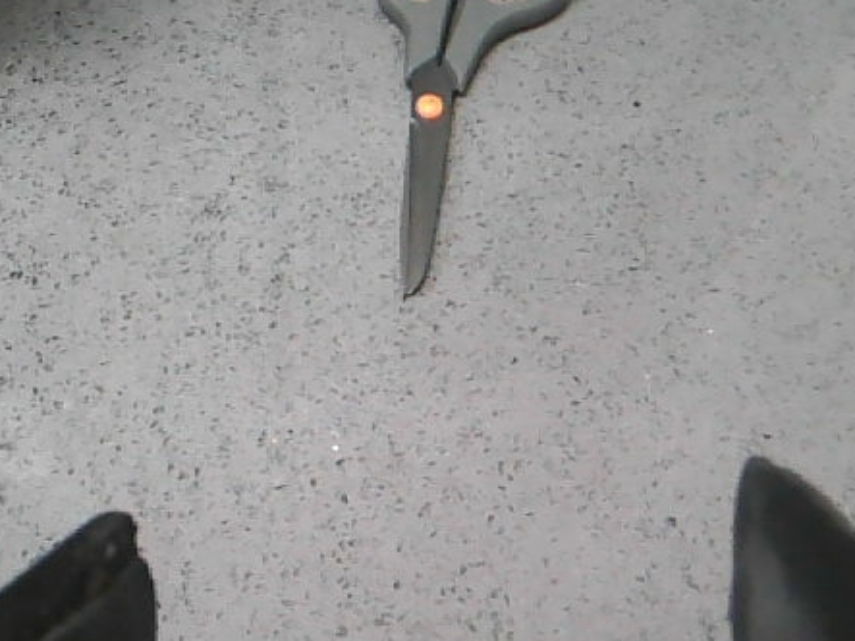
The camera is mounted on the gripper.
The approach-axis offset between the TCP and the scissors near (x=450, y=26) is 30.0 cm.
